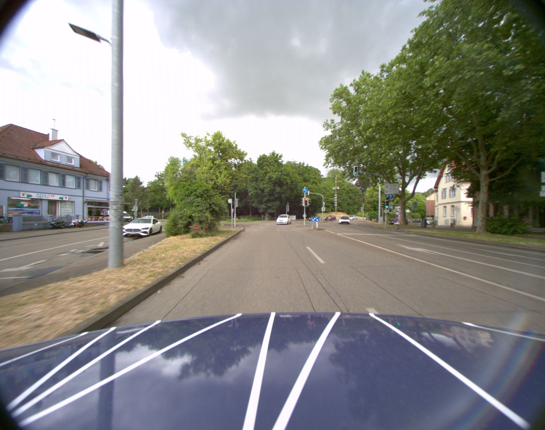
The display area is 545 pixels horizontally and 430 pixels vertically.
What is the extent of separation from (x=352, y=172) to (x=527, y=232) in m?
17.2

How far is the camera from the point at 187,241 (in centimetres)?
1051

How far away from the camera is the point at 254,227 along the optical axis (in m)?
23.1

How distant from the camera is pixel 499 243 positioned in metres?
10.8

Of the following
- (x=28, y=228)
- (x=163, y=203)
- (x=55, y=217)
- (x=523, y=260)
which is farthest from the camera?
(x=163, y=203)

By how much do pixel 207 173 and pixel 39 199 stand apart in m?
19.8

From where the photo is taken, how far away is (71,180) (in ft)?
80.7

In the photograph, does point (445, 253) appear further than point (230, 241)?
No

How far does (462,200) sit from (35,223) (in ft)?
196

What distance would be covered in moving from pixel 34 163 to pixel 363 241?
109 ft

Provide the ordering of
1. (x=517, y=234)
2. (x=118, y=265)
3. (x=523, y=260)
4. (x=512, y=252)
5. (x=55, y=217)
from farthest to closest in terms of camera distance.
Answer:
(x=55, y=217) → (x=517, y=234) → (x=512, y=252) → (x=523, y=260) → (x=118, y=265)

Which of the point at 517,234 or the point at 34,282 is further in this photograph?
the point at 517,234

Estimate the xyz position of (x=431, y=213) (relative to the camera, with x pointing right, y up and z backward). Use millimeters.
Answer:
(42975, 1103, -52049)

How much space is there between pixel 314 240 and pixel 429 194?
67605mm

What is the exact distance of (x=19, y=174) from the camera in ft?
66.3

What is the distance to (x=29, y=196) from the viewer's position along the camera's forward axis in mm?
20652

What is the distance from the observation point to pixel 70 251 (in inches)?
370

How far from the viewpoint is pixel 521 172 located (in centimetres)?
1437

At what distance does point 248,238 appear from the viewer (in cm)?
1322

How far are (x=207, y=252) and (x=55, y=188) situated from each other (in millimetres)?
28229

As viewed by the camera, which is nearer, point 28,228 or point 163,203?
point 28,228

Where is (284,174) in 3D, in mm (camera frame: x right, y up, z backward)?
(2367, 9684, -43146)

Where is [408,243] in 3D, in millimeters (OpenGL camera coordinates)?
(7522, -1467, -10693)
